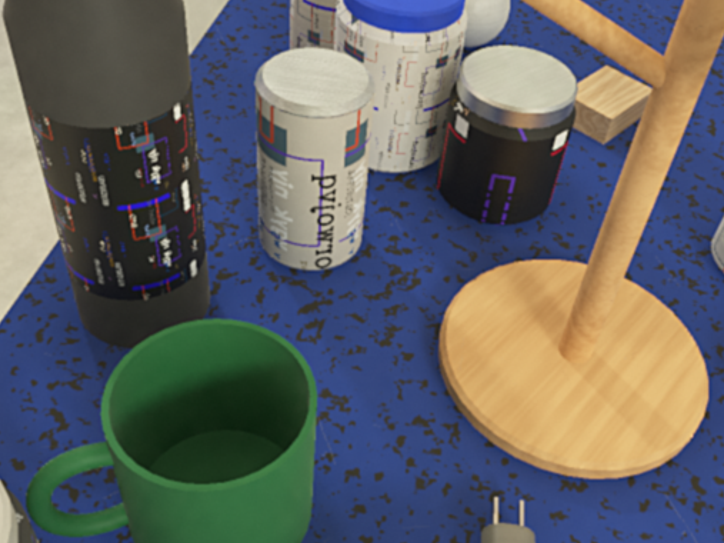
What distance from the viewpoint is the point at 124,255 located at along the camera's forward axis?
0.427 metres

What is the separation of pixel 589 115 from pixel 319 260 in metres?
0.265

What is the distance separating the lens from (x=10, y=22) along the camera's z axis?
0.354 metres

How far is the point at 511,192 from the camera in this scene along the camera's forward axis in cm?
54.7

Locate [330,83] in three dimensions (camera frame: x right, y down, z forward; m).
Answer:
(-0.017, -0.102, 0.462)

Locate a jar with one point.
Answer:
(506, 135)

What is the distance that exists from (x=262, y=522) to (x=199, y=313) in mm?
169

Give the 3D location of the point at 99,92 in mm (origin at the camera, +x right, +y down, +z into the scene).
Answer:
(-111, -75, 360)

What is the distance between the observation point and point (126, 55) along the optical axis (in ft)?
1.158

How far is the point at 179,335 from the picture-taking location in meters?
0.378

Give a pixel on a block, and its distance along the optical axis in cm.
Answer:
[609, 103], 65.0 cm

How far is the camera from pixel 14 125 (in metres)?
2.160

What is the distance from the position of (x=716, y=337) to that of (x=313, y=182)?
266 millimetres

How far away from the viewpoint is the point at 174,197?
16.50 inches

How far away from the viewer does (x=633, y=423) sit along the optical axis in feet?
1.465
